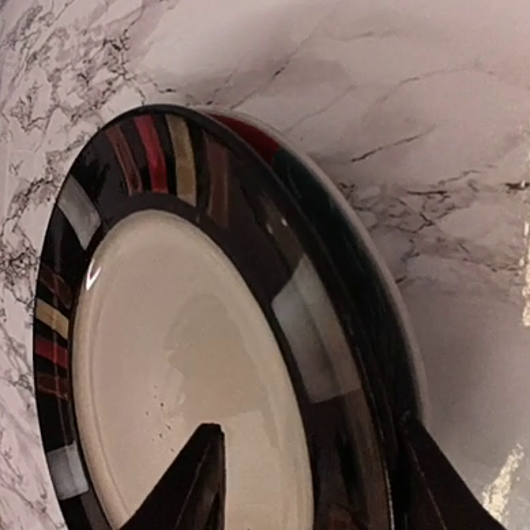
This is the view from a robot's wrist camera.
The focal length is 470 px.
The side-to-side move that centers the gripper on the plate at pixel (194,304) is 3.4 centimetres left.
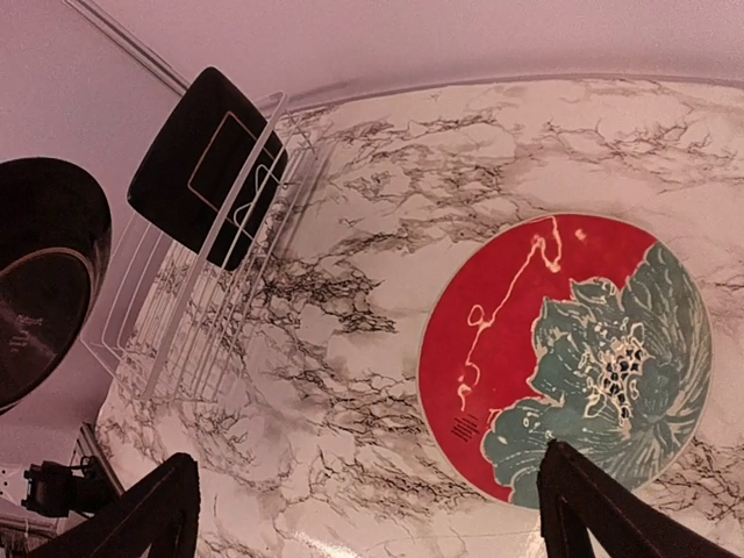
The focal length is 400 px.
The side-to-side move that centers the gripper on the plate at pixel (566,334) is 14.4 centimetres right.
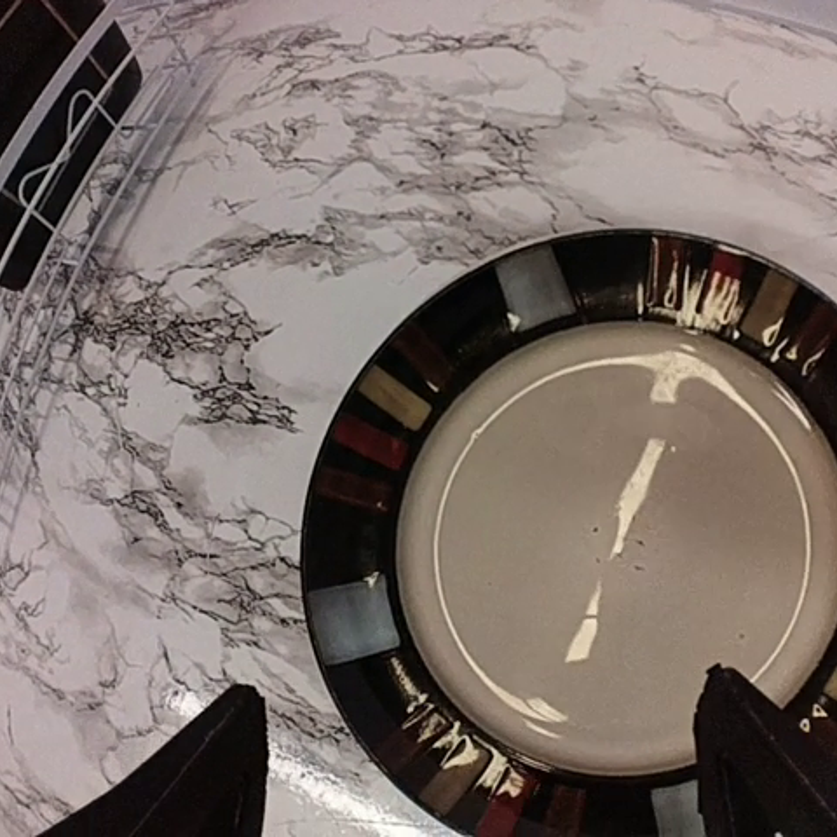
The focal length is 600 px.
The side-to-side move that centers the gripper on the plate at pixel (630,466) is 5.5 centimetres right.
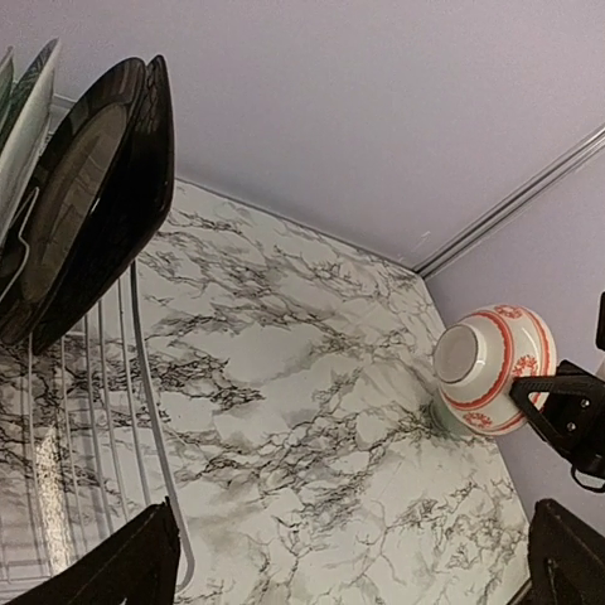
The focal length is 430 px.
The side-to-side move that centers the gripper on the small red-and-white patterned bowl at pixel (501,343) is 11.4 centimetres right.
